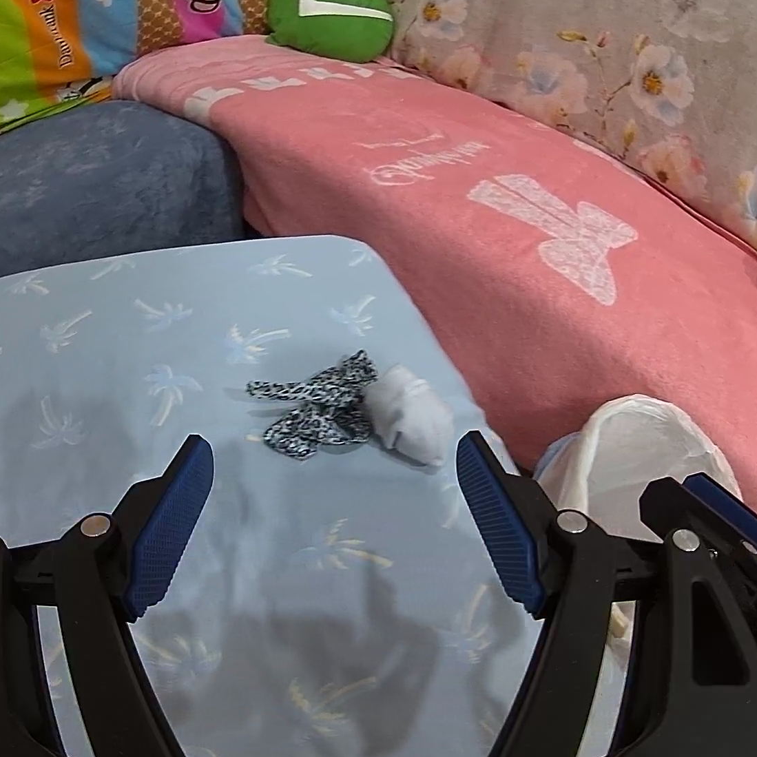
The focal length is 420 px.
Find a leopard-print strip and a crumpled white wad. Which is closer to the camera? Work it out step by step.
Leopard-print strip: pixel (320, 408), depth ≈ 29.1 cm
Crumpled white wad: pixel (406, 422), depth ≈ 25.0 cm
Depths: 25.0 < 29.1
Closer to the camera: crumpled white wad
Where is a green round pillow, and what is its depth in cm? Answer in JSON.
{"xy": [330, 12], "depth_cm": 89.7}
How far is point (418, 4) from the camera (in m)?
0.870
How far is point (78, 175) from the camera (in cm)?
51.4
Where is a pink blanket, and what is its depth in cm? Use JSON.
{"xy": [568, 264], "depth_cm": 41.1}
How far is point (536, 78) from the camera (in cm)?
80.9
